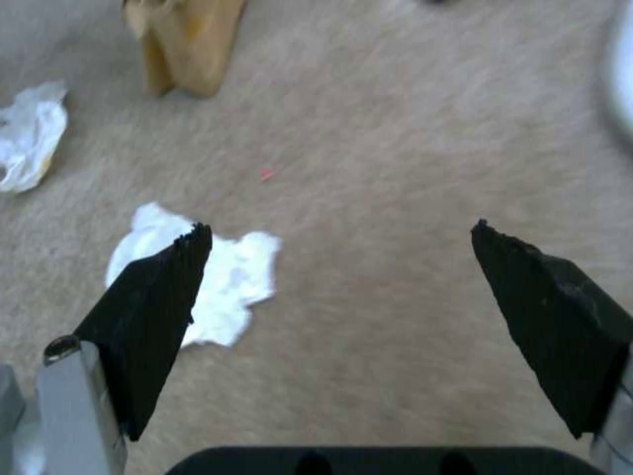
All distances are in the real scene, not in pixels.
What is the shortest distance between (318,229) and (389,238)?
49 millimetres

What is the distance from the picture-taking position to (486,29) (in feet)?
0.966

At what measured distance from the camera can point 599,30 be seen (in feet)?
0.917

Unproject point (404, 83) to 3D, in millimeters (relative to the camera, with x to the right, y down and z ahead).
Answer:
(75, -100, 277)

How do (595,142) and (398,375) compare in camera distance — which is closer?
(398,375)

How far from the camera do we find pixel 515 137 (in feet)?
0.796

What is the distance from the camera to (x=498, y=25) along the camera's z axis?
29.5 cm

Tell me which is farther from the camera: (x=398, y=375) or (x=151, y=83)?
(x=151, y=83)

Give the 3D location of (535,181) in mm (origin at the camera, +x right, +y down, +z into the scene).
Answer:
(153, -30, 226)

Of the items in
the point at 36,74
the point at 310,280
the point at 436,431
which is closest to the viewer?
the point at 436,431

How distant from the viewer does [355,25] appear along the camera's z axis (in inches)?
12.42

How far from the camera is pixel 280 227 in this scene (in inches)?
9.07

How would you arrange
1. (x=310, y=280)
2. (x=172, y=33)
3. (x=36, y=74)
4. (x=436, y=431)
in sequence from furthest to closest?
(x=36, y=74) > (x=172, y=33) > (x=310, y=280) > (x=436, y=431)

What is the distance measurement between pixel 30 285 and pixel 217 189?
0.491ft

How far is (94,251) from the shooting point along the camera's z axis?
0.245 metres

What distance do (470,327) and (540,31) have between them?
23.1 centimetres

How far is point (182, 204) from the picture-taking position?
0.249 metres

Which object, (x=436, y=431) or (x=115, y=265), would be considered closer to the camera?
(x=436, y=431)

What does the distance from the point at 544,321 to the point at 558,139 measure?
204 millimetres

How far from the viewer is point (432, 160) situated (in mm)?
241

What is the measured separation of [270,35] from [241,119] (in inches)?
3.53

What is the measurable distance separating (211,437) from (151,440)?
3.7 cm

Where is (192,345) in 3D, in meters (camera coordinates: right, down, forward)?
(-0.079, 0.051, 0.203)
